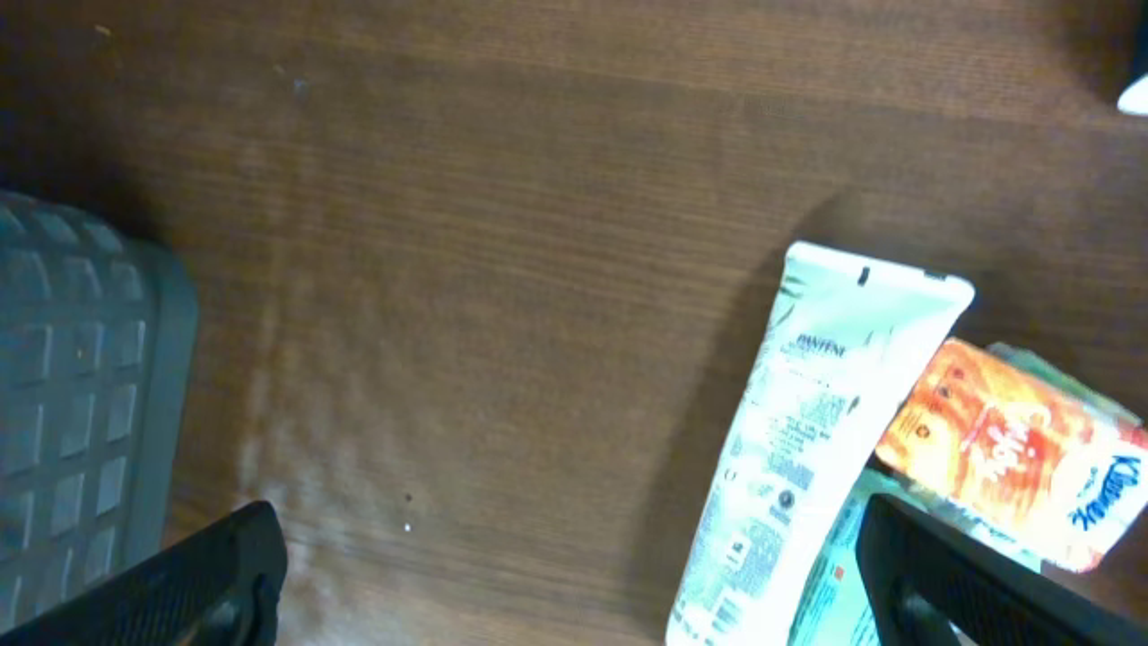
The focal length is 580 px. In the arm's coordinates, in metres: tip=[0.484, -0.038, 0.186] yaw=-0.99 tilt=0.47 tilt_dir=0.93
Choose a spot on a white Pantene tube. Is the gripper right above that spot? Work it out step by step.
White Pantene tube: at (867, 311)
Going straight down, the gripper lands at: (641, 387)
Gap right in the picture ~ 0.091 m
Gap up in the picture ~ 0.038 m
Picture right, in the arm's axes = (cos(yaw), sin(yaw)) = (cos(-0.99), sin(-0.99)) = (0.549, -0.836)
Picture up, in the arm's axes = (-sin(yaw), cos(yaw)) = (0.836, 0.549)
Move = gap right * picture right + gap up * picture up = 0.091 * (0.549, -0.836) + 0.038 * (0.836, 0.549) = (0.082, -0.055) m
Target = tip + move = (0.484, -0.038) + (0.082, -0.055) = (0.566, -0.093) m
Distance to move = sqrt(0.082**2 + (-0.055)**2) = 0.099 m
Lined up (within 0.02 m)? 0.099 >= 0.02, so no
